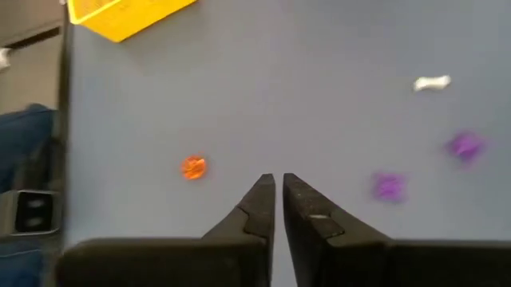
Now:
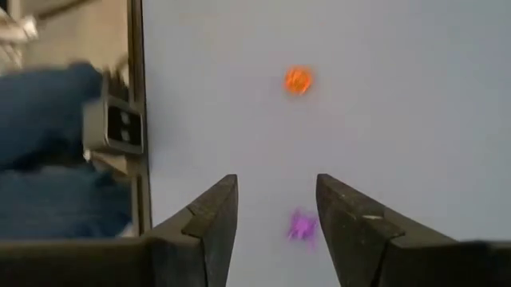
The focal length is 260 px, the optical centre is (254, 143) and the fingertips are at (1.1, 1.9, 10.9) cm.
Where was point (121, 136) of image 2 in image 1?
[30, 224]
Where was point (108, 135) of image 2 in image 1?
[15, 227]
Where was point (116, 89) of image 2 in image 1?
[33, 176]
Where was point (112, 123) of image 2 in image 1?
[20, 212]
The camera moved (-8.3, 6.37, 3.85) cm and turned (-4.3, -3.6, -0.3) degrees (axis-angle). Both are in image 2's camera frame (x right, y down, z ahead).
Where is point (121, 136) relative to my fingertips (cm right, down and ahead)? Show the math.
In image 1: (30, 224)
Lens distortion: small
Corrected for the turn = (30, 224) rotated by (4.3, 3.6, 0.3) degrees = (61, 199)
Parallax in y = 199 - 136 = 63 px
Pixels from centre = 199 - 143 = 56 px
Depth = (focal length · move down - pixels from centre · move ahead) / parallax = (260 · 6.37 - 56 · 3.85) / 63 = (1656.2 - 215.6) / 63 = 1440.6 / 63 = 22.9 cm
Right of the camera = (x - centre x) · depth / focal length = (121 - 254) · 22.9 / 260 = -11.7 cm
Down from the camera = (y - centre y) · depth / focal length = (136 - 143) · 22.9 / 260 = -0.6 cm
From the fingertips = (right, down, depth) - fingertips = (-11.7, -0.6, 22.9) - (1.1, 1.9, 10.9) = (-12.8, -2.5, 12.0) cm
Between the fingers? no
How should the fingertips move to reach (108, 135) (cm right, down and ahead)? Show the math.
In image 1: (15, 227)
Lens distortion: small
Corrected for the turn = (15, 227) rotated by (4.3, 3.6, 0.3) degrees = (47, 201)
Parallax in y = 201 - 135 = 66 px
Pixels from centre = 201 - 143 = 58 px
Depth = (focal length · move down - pixels from centre · move ahead) / parallax = (260 · 6.37 - 58 · 3.85) / 66 = (1656.2 - 223.3) / 66 = 1432.9 / 66 = 21.7 cm
Right of the camera ≈ -12.3 cm
Down from the camera ≈ -0.7 cm
From the fingertips = (right, down, depth) - fingertips = (-12.3, -0.7, 21.7) - (1.1, 1.9, 10.9) = (-13.4, -2.6, 10.8) cm
Between the fingers? no
